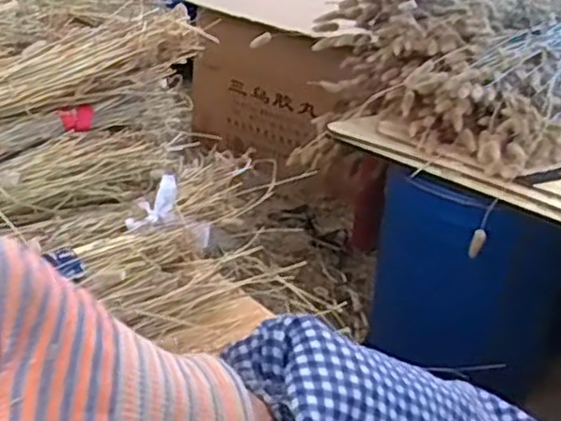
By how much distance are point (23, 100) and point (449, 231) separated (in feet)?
2.935

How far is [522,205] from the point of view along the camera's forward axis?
127.2cm

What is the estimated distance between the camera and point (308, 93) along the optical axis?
2.291 m

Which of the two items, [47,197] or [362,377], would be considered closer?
[362,377]

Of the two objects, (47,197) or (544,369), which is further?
(544,369)

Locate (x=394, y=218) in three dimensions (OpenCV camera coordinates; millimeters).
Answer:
(229, 14, 1530)

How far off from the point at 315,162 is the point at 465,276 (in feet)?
1.516

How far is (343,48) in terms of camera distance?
1.798 m

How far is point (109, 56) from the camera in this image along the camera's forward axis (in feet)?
2.883

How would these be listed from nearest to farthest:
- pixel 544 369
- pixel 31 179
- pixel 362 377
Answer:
pixel 362 377, pixel 31 179, pixel 544 369

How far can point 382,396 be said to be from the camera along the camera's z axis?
0.275 m

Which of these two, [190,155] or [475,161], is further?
[475,161]

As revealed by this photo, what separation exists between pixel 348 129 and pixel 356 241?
638 millimetres

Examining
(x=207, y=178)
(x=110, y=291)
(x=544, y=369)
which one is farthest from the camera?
(x=544, y=369)

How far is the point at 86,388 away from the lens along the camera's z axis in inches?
7.94

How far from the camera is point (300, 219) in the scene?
7.140 feet

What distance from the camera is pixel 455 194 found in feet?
4.456

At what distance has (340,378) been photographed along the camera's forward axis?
0.264 meters

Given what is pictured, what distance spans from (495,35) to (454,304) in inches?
22.63

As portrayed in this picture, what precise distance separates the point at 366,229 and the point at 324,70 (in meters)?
0.493

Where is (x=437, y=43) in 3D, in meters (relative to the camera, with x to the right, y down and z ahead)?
(0.322, -0.351, 1.538)

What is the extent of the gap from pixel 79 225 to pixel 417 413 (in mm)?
625

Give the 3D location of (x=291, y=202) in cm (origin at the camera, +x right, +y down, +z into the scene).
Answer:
(3.0, -2.8, 229.5)
